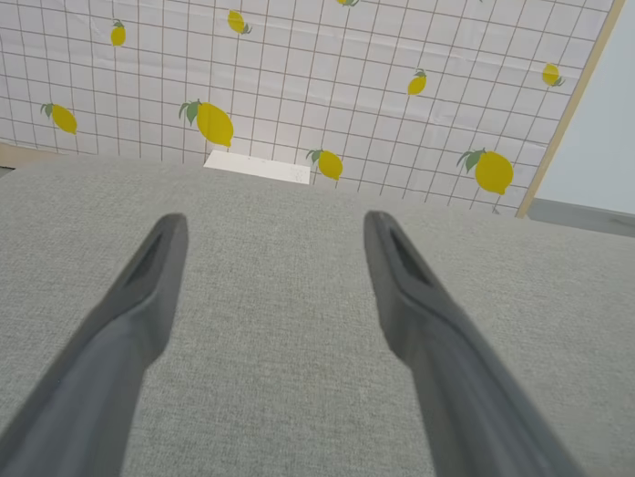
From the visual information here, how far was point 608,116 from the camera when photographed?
41.91 inches

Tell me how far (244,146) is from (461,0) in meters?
0.493

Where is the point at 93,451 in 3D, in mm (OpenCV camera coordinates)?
(-32, 30, 61)

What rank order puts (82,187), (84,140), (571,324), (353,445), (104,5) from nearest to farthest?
1. (353,445)
2. (571,324)
3. (82,187)
4. (104,5)
5. (84,140)

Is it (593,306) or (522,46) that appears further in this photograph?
(522,46)

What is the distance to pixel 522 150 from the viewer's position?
940mm

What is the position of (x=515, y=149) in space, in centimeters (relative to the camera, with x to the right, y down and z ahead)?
(39.7, -18.4, 93.8)

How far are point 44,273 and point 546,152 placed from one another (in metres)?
0.944

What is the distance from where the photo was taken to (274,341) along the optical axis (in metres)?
0.266

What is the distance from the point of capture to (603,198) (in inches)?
47.05

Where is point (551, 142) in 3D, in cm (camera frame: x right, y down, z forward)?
(46.4, -19.4, 93.1)

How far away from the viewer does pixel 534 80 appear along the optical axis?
85.8 centimetres

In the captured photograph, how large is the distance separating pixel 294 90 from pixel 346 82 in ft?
0.337

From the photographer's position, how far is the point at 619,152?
1.119 meters

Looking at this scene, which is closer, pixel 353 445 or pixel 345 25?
pixel 353 445

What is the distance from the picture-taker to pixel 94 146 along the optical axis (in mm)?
942

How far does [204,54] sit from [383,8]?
1.135ft

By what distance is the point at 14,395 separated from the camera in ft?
0.682

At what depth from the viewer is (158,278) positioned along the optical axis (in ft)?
0.280

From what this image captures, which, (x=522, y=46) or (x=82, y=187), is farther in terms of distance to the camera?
(x=522, y=46)

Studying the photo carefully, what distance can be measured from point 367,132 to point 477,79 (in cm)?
22.5

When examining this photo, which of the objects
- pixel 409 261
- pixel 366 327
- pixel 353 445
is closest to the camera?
pixel 409 261

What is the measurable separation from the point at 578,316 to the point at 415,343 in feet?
0.999
